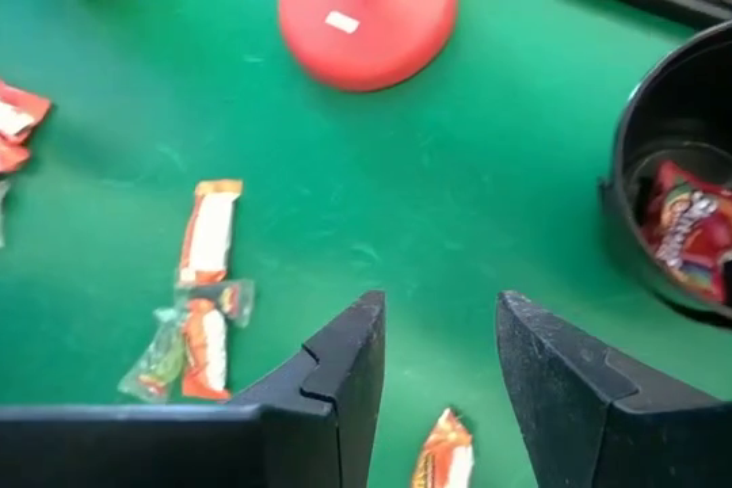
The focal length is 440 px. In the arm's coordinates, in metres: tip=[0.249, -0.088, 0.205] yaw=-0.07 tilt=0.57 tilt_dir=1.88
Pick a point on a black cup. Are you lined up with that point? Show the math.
Black cup: pixel (717, 176)
Spot straight below the gripper: (495, 316)
Error right in the image: about 0.153 m
Error up in the image: about 0.095 m
Image right, in the arm's axes = (cos(yaw), sin(yaw)) = (cos(-0.07), sin(-0.07)) = (0.998, -0.070)
Image up, in the arm's axes = (-sin(yaw), cos(yaw)) = (0.070, 0.998)
Move = error right * image right + error up * image up = 0.153 * (0.998, -0.070) + 0.095 * (0.070, 0.998) = (0.159, 0.084) m
New position = tip + move = (0.249, -0.088) + (0.159, 0.084) = (0.408, -0.004) m
Length of the move = sqrt(0.159^2 + 0.084^2) = 0.180 m
Lined up (within 0.02 m)? 0.180 >= 0.02, so no
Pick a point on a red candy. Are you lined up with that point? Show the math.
Red candy: pixel (694, 222)
Spot straight below the gripper: (495, 316)
Error right in the image: about 0.127 m
Error up in the image: about 0.059 m
Image right, in the arm's axes = (cos(yaw), sin(yaw)) = (cos(-0.07), sin(-0.07)) = (0.998, -0.070)
Image up, in the arm's axes = (-sin(yaw), cos(yaw)) = (0.070, 0.998)
Move = error right * image right + error up * image up = 0.127 * (0.998, -0.070) + 0.059 * (0.070, 0.998) = (0.131, 0.050) m
New position = tip + move = (0.249, -0.088) + (0.131, 0.050) = (0.380, -0.038) m
Length of the move = sqrt(0.131^2 + 0.050^2) = 0.140 m
Lined up (within 0.02 m)? 0.140 >= 0.02, so no
